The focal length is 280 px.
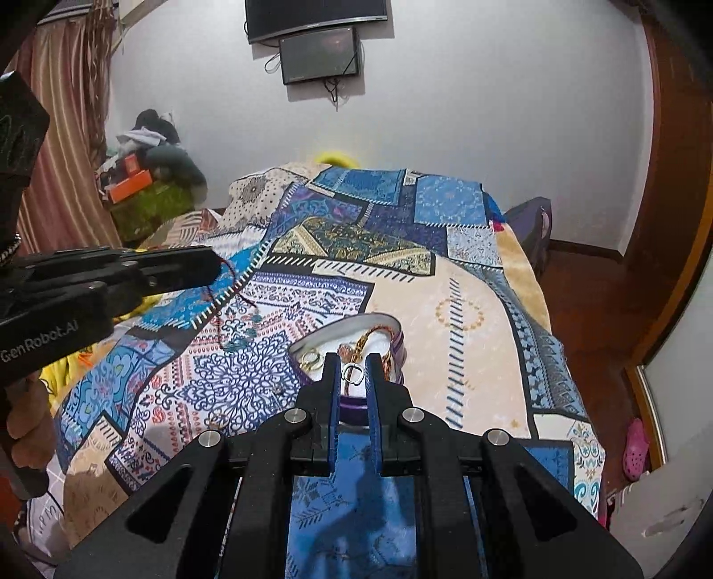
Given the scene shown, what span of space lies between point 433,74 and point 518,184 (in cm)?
75.9

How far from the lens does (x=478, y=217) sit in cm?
62.2

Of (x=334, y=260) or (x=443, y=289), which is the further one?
(x=334, y=260)

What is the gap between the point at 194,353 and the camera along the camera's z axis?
0.259m

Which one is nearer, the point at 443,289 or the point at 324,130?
the point at 443,289

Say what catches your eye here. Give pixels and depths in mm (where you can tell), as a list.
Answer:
- patchwork bedspread (468,312): 274 mm
- purple-walled jewelry tin (398,352): 215 mm
- small silver ring (353,374)

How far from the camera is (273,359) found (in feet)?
0.845

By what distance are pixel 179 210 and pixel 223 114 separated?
679 millimetres

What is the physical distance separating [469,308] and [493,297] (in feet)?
0.184

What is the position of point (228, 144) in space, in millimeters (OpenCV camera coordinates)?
(-723, -912, 1389)

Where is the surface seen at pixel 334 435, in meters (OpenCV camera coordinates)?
(-0.004, 0.042, 0.073)

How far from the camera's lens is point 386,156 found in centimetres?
132.4

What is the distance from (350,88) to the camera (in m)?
1.110

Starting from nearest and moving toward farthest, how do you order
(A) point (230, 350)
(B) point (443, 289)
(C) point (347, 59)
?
(A) point (230, 350) < (B) point (443, 289) < (C) point (347, 59)

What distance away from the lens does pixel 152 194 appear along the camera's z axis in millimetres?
1246

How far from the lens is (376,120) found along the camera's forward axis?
120.3 cm

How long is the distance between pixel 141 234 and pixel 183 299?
1494 millimetres

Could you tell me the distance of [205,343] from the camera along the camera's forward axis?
271 millimetres
